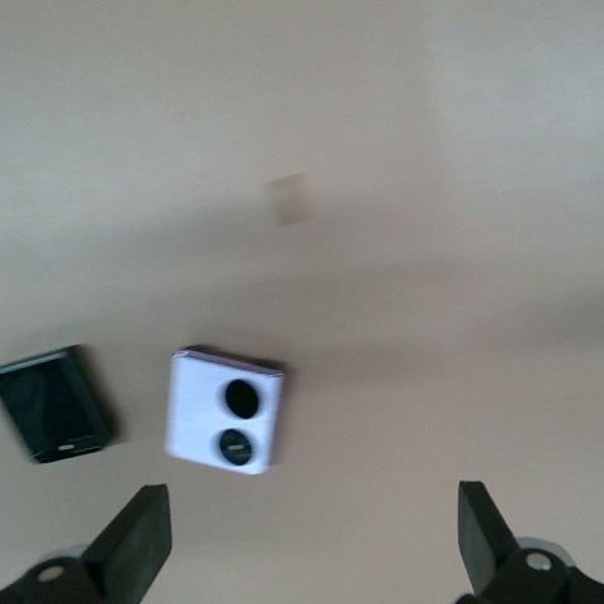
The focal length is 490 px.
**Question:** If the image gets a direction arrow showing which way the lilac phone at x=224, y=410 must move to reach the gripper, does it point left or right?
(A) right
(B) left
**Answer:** A

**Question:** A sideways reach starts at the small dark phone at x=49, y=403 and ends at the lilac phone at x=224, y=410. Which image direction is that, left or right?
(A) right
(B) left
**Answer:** A

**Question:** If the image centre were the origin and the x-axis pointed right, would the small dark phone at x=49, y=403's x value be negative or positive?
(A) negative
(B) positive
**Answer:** A

